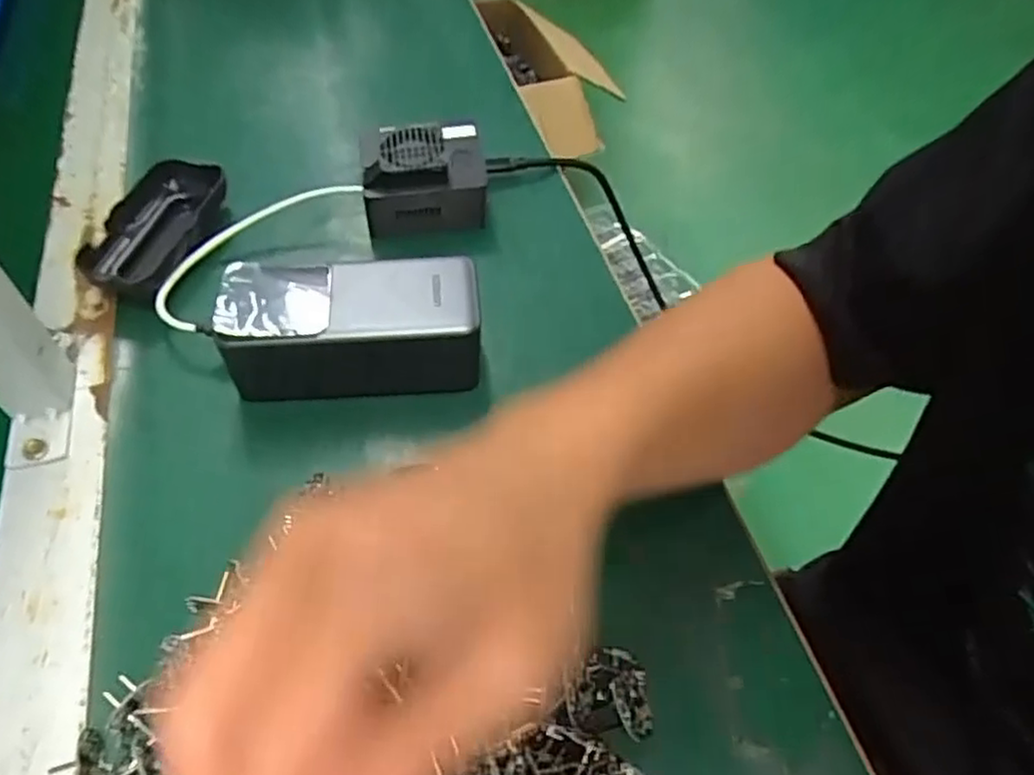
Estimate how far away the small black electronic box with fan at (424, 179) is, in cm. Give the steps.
Edge pixels: (362, 179), (488, 179)
Actual size ≈ 8.0 cm
Size in the image = 488 - 362 = 126 px
Focal length ≈ 690 px
Depth = focal length * actual size / size in the image = 690 * 8.0 / 126 = 43.8 cm
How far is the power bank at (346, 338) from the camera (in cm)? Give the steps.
Edge pixels: (210, 333), (481, 326)
Actual size ≈ 14.1 cm
Size in the image = sqrt((481 - 210)^2 + (333 - 326)^2) = 271 px
Depth = focal length * actual size / size in the image = 690 * 14.1 / 271 = 35.9 cm
